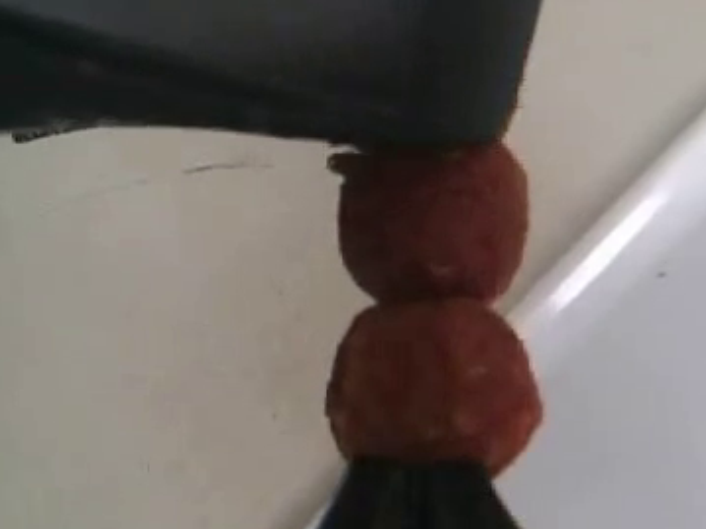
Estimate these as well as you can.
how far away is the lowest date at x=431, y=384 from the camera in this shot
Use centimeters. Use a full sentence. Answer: Seen from the camera, the lowest date at x=431, y=384 lies at a depth of 10.7 cm.
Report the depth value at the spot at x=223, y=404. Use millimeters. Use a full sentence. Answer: The distance from the camera to the spot at x=223, y=404 is 364 mm.
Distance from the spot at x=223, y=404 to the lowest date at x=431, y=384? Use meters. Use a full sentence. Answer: distance from the lowest date at x=431, y=384 to the spot at x=223, y=404 is roughly 0.266 m
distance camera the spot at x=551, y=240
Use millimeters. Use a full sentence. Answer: Along the camera's viewing axis, the spot at x=551, y=240 is 299 mm out.
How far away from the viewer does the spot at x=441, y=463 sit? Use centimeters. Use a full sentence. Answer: From the viewpoint of this photo, the spot at x=441, y=463 is 10.8 cm away.
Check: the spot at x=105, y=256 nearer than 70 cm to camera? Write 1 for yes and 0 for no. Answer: 1
